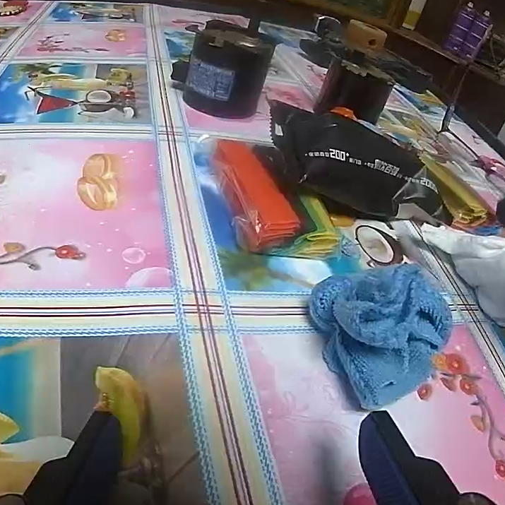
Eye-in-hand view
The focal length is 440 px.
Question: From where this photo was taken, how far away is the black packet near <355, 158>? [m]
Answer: The z-distance from the camera to the black packet near <355, 158> is 0.218 m.

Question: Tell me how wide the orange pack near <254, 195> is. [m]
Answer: To grasp the orange pack near <254, 195>, the gripper must open about 0.029 m.

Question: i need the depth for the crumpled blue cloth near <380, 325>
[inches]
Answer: The camera is separated from the crumpled blue cloth near <380, 325> by 6.3 in.

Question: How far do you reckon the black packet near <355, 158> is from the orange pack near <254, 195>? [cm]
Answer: Measured point to point, the black packet near <355, 158> and the orange pack near <254, 195> are 6.0 cm apart.

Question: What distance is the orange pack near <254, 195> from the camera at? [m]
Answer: The orange pack near <254, 195> has a depth from the camera of 0.209 m.

